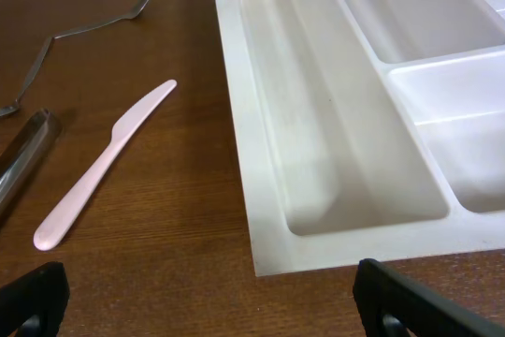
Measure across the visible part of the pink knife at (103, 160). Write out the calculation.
Actual span ≈ 16.5 cm
Edges: (38, 248), (160, 85)
Span in the image = sqrt((160 - 38)^2 + (248 - 85)^2) = 204 px
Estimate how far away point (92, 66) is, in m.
0.31
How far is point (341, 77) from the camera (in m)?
0.23
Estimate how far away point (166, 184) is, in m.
0.23
